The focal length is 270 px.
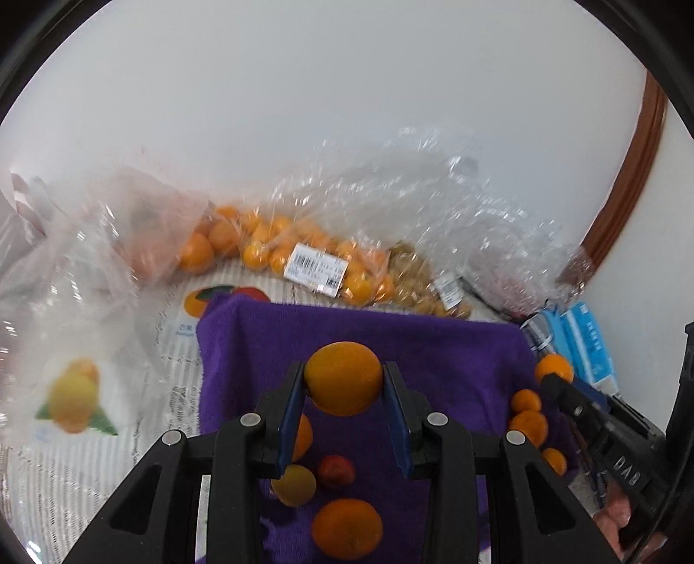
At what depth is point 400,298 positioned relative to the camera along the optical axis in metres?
0.289

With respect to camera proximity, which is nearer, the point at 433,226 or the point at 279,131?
the point at 279,131

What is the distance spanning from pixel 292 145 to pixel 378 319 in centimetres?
21.5

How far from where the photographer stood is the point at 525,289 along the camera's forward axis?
35.2cm

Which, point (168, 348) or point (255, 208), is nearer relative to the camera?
point (168, 348)

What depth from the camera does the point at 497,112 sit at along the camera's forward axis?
0.253 meters

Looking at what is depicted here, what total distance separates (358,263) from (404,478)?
205mm

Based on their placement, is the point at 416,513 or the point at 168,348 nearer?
the point at 416,513

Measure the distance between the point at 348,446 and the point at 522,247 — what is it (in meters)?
0.406

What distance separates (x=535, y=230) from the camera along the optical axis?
28.3 centimetres

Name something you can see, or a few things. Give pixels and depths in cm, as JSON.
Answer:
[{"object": "large orange", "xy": [343, 376], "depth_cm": 10.4}, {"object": "purple towel", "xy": [438, 360], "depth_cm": 24.9}]

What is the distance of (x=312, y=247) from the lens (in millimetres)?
271

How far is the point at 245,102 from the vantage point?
21.8cm

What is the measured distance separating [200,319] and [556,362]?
279 millimetres

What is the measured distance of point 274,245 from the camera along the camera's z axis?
0.865 ft

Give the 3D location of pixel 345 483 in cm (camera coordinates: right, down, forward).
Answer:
(0.2, 11.4, 13.8)

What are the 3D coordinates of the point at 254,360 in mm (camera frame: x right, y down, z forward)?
(-65, 43, 184)

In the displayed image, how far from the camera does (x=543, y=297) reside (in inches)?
14.98
